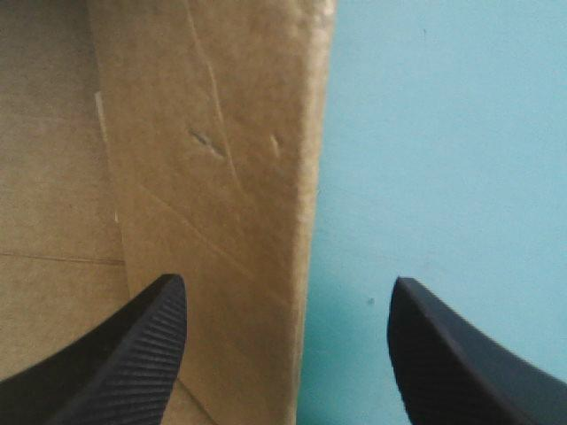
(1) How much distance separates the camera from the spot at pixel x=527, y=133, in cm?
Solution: ~26.5 cm
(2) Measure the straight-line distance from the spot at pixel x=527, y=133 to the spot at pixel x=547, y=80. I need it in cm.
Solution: ~3.8 cm
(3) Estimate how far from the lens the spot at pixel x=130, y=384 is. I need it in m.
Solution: ~0.084 m
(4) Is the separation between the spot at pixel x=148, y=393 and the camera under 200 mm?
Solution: yes
